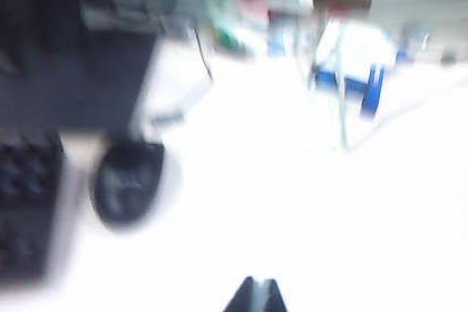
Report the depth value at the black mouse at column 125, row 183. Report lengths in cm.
Approx. 44.5 centimeters

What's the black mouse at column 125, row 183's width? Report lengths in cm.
Approx. 5.5 centimeters

